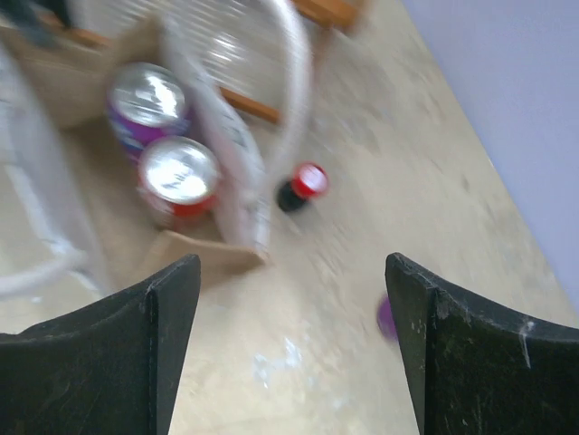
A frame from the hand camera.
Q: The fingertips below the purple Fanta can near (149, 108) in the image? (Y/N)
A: Y
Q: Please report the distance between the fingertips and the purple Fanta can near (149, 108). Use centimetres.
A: 20.3 centimetres
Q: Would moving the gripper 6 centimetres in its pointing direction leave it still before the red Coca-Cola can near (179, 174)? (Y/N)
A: Y
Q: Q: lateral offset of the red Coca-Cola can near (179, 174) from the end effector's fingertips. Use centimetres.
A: left: 8.9 centimetres
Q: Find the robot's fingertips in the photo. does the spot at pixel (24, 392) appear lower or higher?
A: lower
